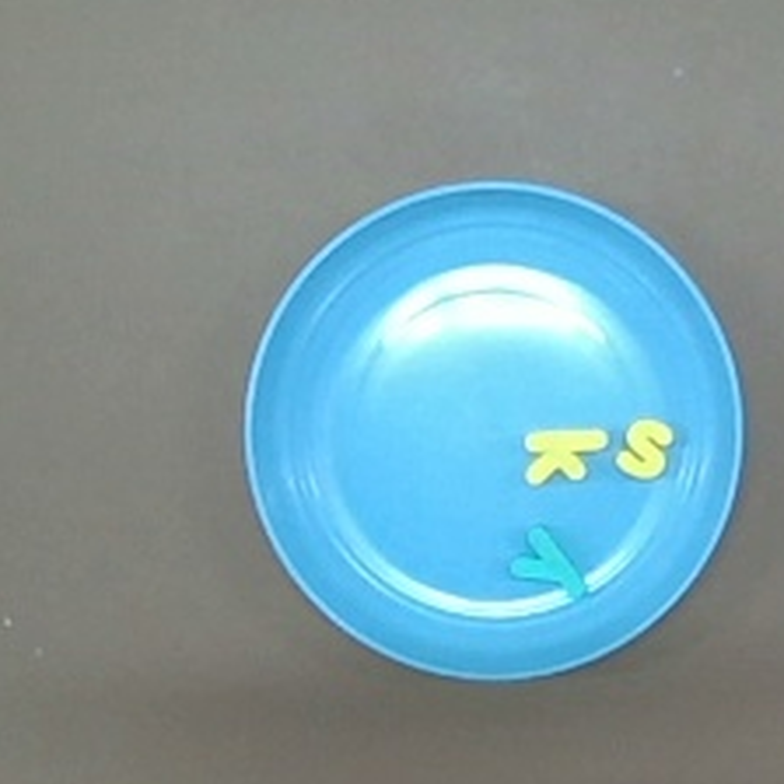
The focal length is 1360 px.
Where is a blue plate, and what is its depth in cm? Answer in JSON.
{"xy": [491, 386], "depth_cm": 55.5}
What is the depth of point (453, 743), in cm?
58.0
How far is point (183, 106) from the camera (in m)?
0.546
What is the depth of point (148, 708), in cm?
57.9
